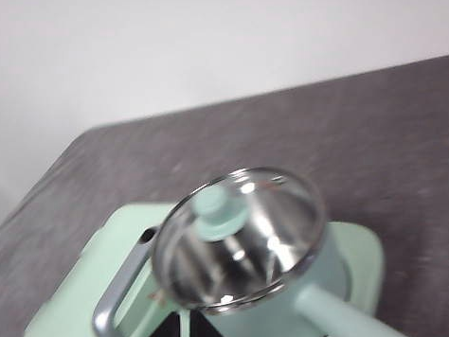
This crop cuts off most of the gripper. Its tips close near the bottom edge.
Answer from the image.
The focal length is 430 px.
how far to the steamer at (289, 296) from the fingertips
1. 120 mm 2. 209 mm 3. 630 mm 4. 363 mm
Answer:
2. 209 mm
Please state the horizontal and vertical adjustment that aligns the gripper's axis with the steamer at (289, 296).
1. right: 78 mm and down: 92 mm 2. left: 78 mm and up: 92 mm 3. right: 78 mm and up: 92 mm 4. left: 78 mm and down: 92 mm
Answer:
1. right: 78 mm and down: 92 mm
